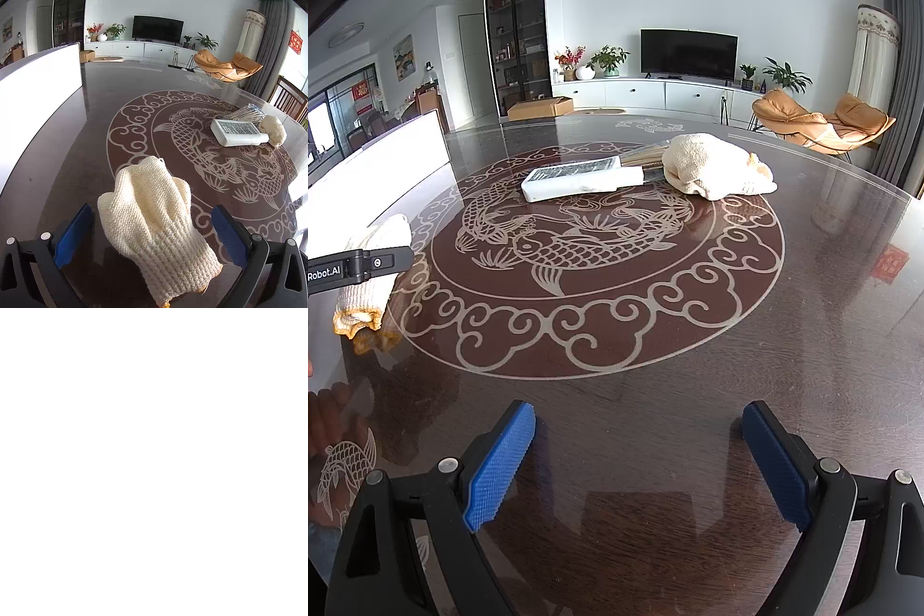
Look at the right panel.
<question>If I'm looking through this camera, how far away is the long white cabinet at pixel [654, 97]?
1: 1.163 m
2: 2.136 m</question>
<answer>2</answer>
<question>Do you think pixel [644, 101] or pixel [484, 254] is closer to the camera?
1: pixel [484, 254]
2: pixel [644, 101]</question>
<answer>1</answer>
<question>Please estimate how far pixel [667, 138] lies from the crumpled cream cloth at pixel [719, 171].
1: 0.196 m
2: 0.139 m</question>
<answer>1</answer>
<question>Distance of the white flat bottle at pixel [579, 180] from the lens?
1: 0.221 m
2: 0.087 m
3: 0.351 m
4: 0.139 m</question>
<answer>1</answer>
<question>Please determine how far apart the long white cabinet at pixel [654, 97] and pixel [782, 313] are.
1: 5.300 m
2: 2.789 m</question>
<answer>2</answer>
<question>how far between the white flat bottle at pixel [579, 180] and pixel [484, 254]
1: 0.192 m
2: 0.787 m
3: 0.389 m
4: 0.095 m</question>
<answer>4</answer>
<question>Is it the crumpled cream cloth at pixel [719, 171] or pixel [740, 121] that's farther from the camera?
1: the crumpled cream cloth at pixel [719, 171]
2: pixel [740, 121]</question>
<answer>2</answer>
